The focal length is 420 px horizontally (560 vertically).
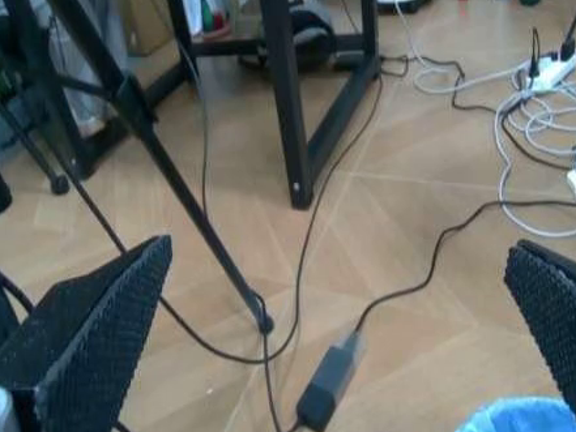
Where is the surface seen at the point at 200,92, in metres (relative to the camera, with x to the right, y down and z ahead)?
(-0.391, -0.418, 1.959)

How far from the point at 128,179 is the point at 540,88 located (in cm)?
141.1

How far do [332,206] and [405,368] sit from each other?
47.2 cm

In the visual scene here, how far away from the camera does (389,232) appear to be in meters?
1.049

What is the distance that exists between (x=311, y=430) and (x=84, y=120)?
4.220 feet

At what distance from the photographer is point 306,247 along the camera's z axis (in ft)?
3.538

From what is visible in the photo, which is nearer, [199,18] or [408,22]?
[408,22]

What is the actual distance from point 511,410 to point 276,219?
83.0 centimetres

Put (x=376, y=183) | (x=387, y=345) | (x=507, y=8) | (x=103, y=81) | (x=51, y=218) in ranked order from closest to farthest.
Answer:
(x=103, y=81) < (x=387, y=345) < (x=376, y=183) < (x=51, y=218) < (x=507, y=8)

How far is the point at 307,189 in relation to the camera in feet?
3.843

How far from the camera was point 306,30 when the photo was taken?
5.401 feet

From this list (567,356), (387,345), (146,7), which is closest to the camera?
(567,356)

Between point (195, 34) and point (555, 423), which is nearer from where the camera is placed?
point (555, 423)

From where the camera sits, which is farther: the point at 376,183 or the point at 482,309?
the point at 376,183

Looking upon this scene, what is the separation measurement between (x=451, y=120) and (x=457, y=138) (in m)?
0.099

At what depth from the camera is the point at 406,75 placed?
1682mm

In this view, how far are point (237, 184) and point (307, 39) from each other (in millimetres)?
575

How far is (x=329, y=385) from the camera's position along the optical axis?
2.458ft

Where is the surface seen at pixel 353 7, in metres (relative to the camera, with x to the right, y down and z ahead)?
(0.381, -0.897, 2.466)

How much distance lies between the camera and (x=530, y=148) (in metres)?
1.172

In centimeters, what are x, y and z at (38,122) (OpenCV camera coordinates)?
(-118.6, -33.3, 208.0)

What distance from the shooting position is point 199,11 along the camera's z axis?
2.593 m

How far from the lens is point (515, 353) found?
74.8 centimetres
